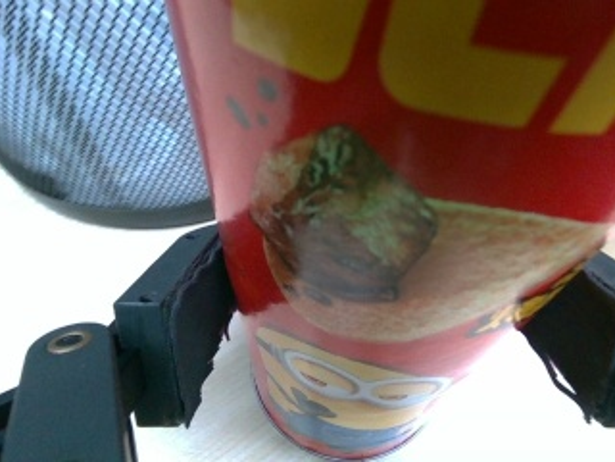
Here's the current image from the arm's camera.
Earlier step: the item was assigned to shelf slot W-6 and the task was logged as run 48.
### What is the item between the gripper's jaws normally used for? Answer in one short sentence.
It is normally used to hold and store packaged food.

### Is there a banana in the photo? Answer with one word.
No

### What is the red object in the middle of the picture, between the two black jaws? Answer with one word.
Can

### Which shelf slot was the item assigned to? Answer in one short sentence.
The item was assigned to shelf slot W-6.

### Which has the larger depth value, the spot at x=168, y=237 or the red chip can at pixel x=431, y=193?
spot at x=168, y=237

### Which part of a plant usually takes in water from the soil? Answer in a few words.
The roots

